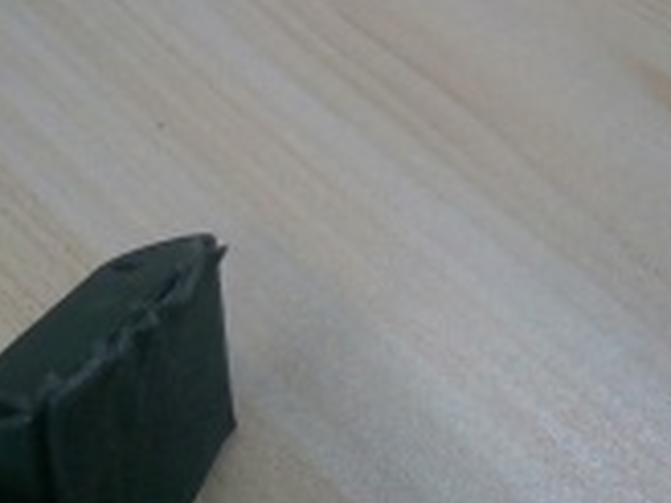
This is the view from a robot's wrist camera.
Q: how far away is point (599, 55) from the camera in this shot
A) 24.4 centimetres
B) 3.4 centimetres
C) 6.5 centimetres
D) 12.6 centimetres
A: D
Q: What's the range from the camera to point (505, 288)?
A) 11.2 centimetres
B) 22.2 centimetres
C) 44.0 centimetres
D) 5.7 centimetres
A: A
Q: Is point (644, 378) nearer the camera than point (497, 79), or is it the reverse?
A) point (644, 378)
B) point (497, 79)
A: A
